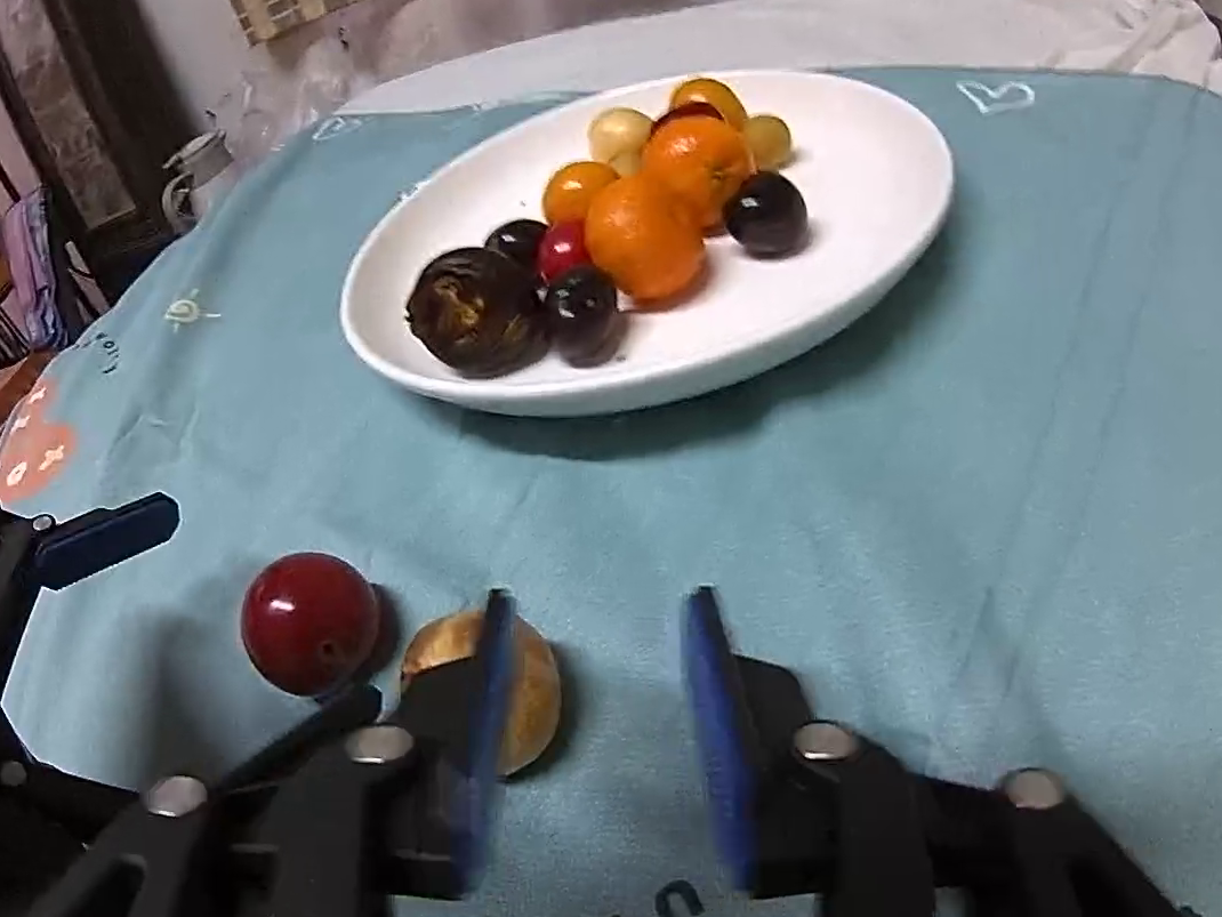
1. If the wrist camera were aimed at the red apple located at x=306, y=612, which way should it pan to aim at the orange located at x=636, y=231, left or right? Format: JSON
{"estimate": "right"}
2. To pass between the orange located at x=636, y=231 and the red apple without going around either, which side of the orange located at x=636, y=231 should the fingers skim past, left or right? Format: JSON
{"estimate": "left"}
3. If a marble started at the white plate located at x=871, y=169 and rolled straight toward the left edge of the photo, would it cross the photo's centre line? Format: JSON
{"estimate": "yes"}
